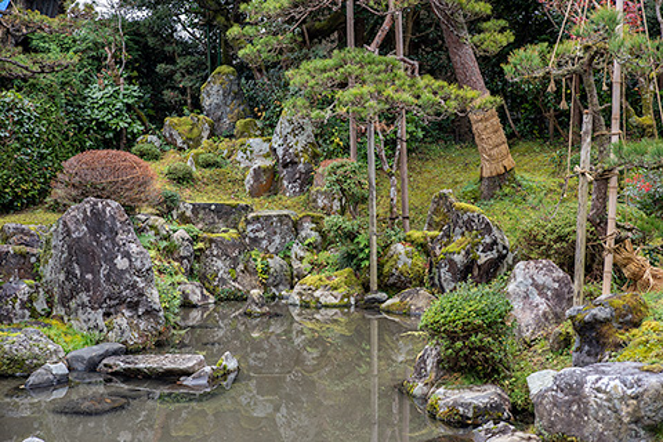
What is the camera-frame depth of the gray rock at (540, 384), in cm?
448.0
